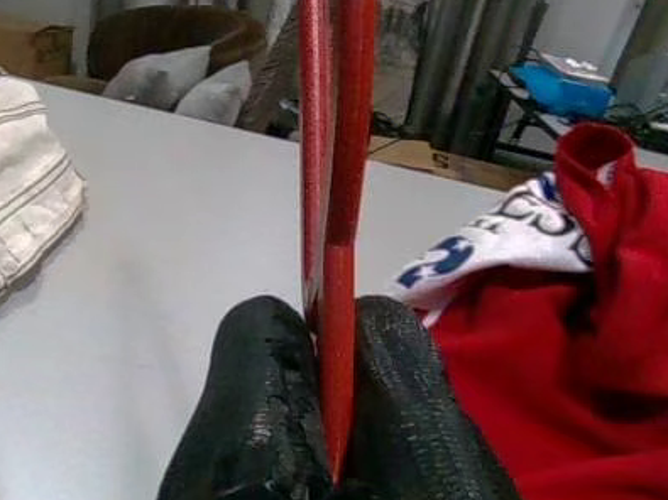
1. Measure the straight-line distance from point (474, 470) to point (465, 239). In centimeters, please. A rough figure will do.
33 centimeters
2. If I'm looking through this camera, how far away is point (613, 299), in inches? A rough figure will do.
12 inches
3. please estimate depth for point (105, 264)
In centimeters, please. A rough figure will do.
42 centimeters
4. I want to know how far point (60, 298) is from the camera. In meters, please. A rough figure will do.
0.37 meters
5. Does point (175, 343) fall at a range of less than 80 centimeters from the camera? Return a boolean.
True
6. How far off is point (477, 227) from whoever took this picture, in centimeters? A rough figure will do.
39 centimeters
